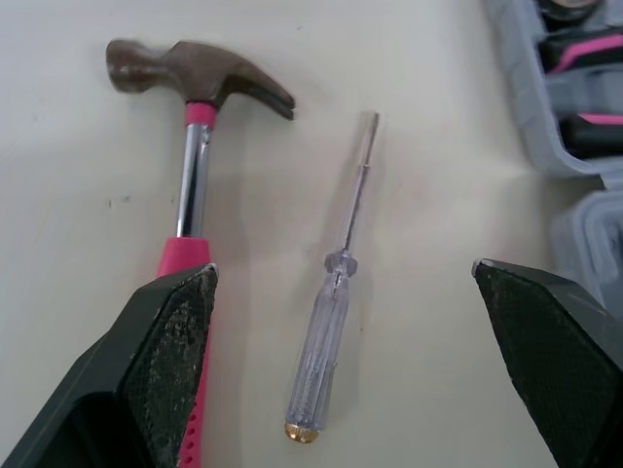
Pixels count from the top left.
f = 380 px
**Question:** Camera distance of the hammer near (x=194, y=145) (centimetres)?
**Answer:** 13.6 centimetres

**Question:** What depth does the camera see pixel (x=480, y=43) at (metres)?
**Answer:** 0.160 metres

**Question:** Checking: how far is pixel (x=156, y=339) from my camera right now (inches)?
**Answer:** 2.6 inches

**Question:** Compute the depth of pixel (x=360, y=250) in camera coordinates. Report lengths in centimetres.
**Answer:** 14.4 centimetres

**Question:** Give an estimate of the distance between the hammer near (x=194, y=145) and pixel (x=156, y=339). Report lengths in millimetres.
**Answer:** 88 millimetres

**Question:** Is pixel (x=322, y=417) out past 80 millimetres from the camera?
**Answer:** yes

